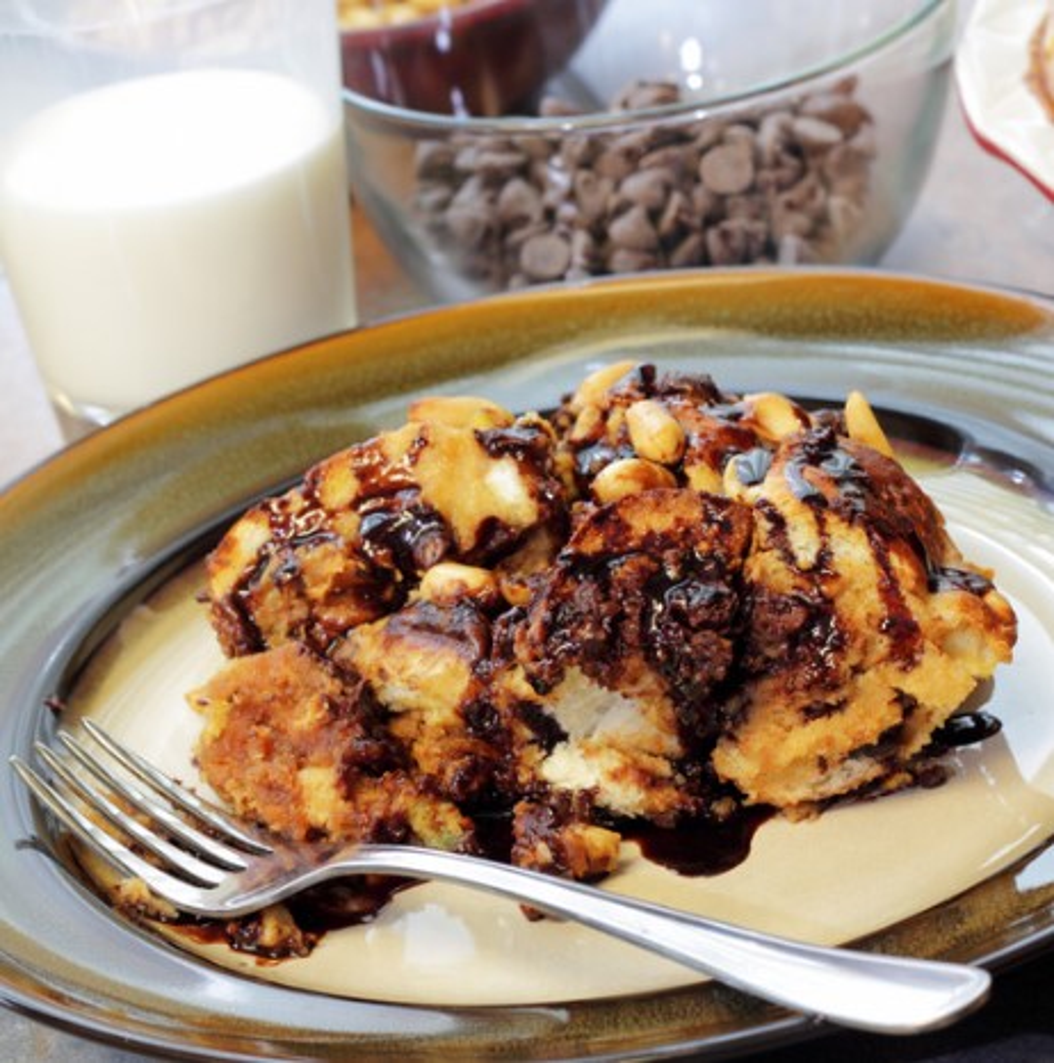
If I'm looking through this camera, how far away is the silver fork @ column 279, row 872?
49.4cm.

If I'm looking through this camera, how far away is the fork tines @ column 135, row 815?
52.4cm.

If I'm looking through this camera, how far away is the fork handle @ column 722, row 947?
43.5cm.

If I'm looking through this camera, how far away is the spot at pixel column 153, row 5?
71.3cm.

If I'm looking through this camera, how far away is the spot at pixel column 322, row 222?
74.9cm.

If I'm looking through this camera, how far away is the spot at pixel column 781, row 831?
49.5cm.

